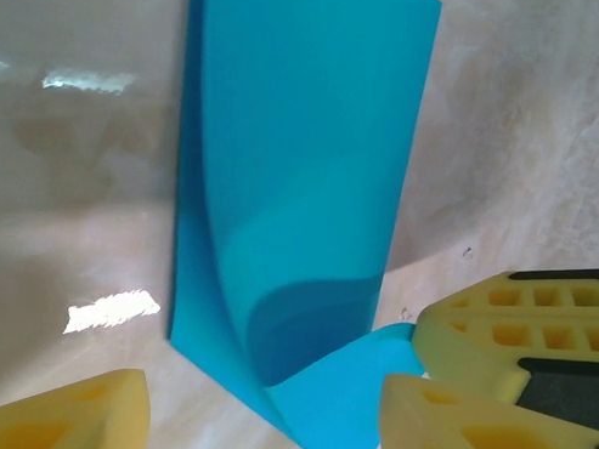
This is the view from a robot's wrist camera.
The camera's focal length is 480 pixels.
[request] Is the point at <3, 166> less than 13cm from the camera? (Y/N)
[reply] Y
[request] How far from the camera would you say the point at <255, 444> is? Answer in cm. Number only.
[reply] 16.3
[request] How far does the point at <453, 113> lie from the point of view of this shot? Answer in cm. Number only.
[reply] 18.8
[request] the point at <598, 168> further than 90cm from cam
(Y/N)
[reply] N
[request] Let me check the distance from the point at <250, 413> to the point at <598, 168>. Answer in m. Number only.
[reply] 0.353
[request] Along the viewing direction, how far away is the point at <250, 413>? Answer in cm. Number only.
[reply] 15.5
